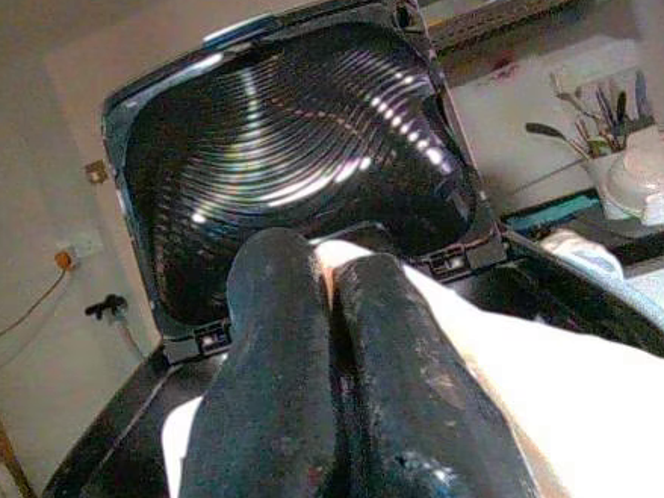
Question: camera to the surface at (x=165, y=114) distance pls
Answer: 86.6 centimetres

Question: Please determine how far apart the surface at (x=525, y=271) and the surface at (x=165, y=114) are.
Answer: 53.3 centimetres

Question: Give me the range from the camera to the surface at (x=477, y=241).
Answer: 78.3 centimetres

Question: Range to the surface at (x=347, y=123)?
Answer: 81.7 centimetres

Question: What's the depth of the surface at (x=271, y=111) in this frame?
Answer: 83.4 centimetres

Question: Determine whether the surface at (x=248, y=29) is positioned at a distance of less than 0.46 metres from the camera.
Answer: No

